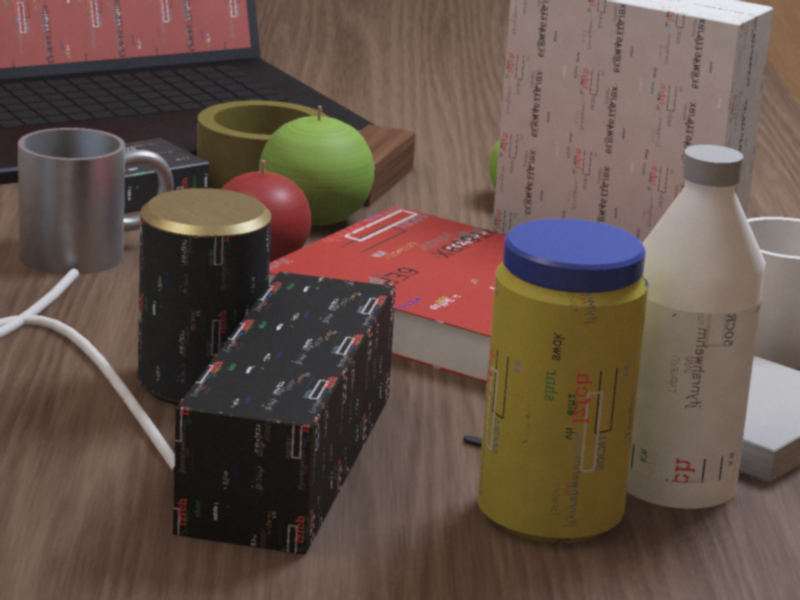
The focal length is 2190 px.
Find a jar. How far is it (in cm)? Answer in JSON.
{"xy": [562, 379], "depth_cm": 108.2}
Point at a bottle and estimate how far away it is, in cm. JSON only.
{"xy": [697, 339], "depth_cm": 113.2}
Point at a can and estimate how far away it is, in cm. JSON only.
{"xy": [196, 281], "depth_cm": 121.8}
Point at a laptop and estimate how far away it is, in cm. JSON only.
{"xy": [134, 69], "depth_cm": 186.0}
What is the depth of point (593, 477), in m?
1.105
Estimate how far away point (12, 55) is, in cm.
181.2
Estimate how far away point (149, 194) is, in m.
1.559
